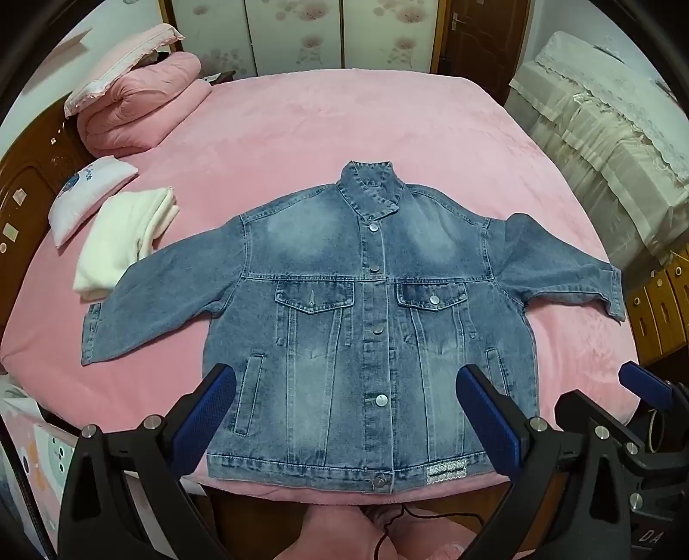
**Let me know the depth of point (150, 216). In cm, please. No need to be exact.**
I'd say 46 centimeters.

**How far does the camera sit from point (277, 290) in cm? No need to be exact.**
I'd estimate 41 centimeters.

**Of point (153, 133) and point (423, 399), which has the smaller depth?**
Closer: point (423, 399)

**Let me know the depth of point (525, 400). In cm, please. No need to be exact.**
Depth: 32 centimeters.

**Point (525, 400) is how far from point (150, 216) in cm? No need to be exact.**
Around 79 centimeters, point to point.

**Length of the straight line joining point (330, 262) and point (277, 290) in cm? No need to be exact.**
10 centimeters

**what depth is point (329, 303) at
In cm, please. No need to be exact.**
I'd say 40 centimeters.

